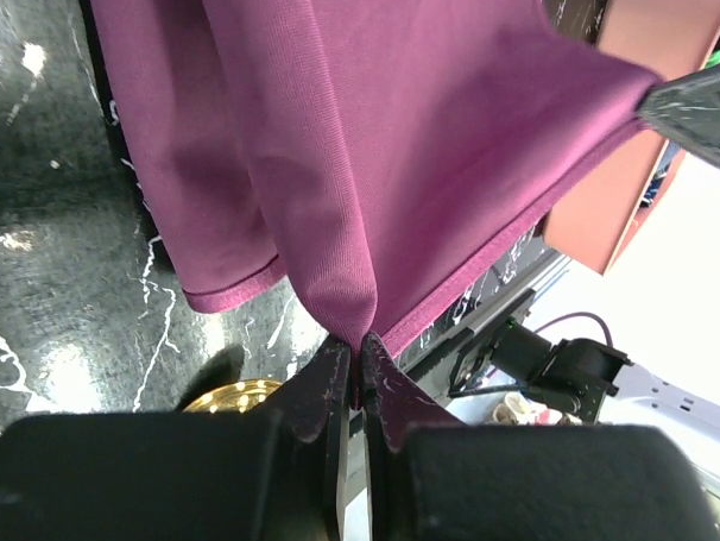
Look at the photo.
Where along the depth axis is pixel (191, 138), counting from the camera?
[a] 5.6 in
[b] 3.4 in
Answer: [a]
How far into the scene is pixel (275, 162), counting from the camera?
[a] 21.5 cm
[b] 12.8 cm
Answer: [b]
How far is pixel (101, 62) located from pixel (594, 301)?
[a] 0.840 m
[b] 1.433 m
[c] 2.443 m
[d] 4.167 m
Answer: [a]
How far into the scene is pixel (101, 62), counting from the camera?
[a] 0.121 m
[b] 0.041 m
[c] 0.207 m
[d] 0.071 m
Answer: [a]
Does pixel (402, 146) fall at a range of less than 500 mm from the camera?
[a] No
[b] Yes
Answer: [b]
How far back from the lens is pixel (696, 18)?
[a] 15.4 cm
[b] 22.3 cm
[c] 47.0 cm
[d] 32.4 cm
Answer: [d]
